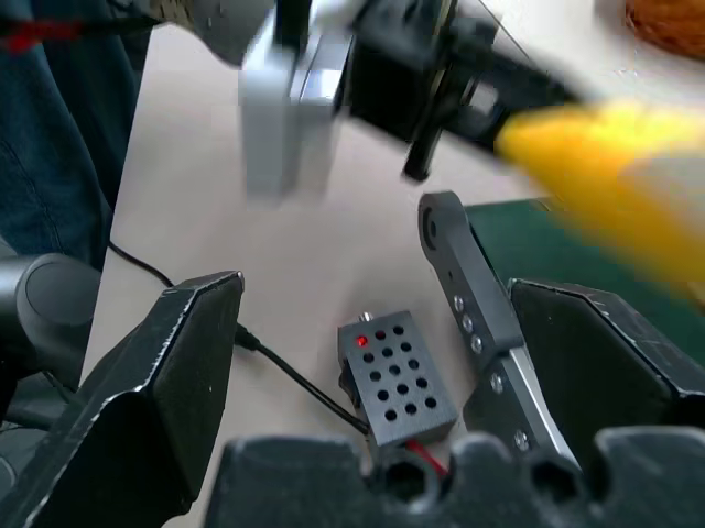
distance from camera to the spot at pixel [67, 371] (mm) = 341
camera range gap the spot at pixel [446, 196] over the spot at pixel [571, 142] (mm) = 91
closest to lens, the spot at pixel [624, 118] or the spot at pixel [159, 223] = spot at pixel [624, 118]
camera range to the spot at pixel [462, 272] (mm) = 190
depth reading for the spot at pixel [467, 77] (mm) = 156
